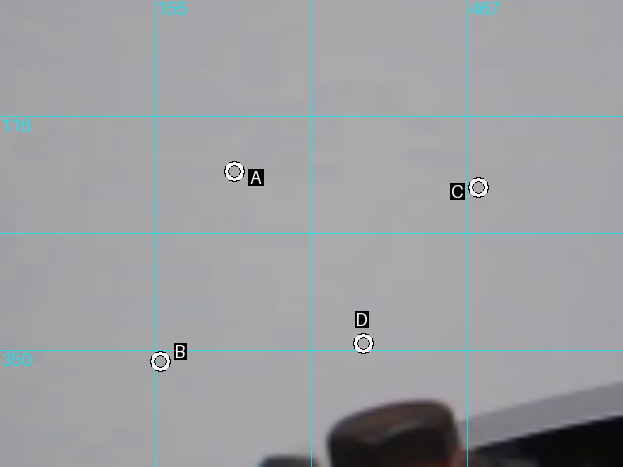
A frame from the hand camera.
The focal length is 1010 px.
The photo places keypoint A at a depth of 649 millimetres.
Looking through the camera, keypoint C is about 612 millimetres away.
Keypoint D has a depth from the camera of 651 millimetres.
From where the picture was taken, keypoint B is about 687 millimetres away.
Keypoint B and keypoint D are 140 millimetres apart.
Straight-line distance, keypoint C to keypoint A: 155 millimetres.
